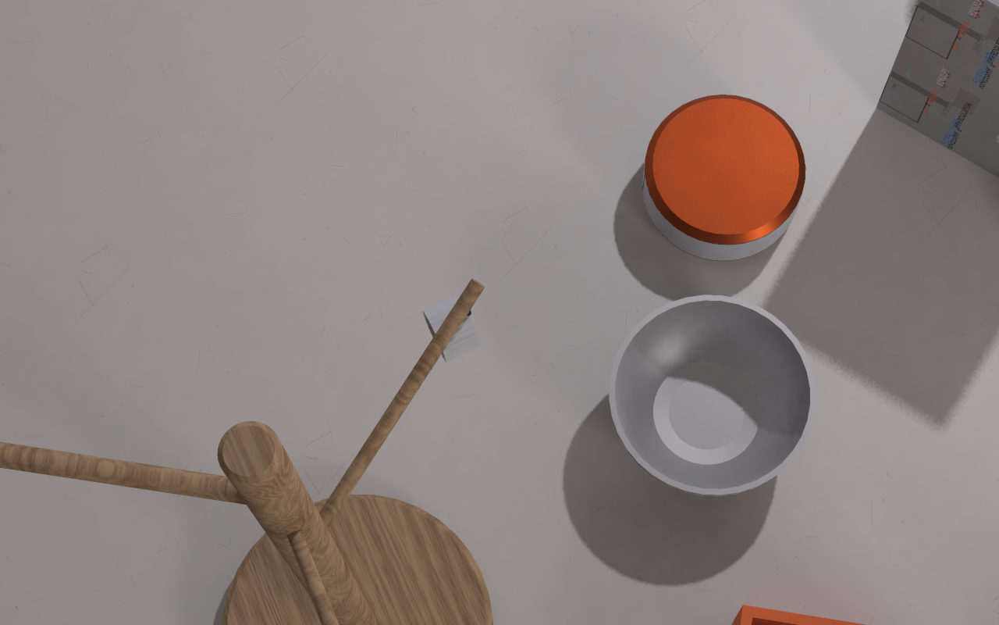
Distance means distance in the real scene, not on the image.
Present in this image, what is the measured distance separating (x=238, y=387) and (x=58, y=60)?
8.61 inches

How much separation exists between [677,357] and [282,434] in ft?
0.694

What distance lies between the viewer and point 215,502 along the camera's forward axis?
1.028 meters

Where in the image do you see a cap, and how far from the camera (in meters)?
[461,336], 0.785 meters

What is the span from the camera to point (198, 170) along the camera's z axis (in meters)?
1.084

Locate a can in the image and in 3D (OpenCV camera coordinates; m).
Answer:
(723, 177), at (0.118, -0.071, 1.038)

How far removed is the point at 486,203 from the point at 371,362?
0.108m

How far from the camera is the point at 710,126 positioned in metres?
1.047

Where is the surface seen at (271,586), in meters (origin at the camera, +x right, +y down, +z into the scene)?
(-0.116, 0.139, 1.000)

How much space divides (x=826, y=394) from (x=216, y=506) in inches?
12.77

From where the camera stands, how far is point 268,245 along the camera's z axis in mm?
1070

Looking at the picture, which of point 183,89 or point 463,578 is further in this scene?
point 183,89

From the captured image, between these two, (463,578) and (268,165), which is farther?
(268,165)

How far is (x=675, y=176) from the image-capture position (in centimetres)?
103.9

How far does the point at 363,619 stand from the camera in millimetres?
933

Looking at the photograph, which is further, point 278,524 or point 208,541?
point 208,541

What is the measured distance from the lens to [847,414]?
3.394 feet

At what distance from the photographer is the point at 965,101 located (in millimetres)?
1019

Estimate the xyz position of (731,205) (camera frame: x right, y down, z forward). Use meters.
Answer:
(0.122, -0.056, 1.033)
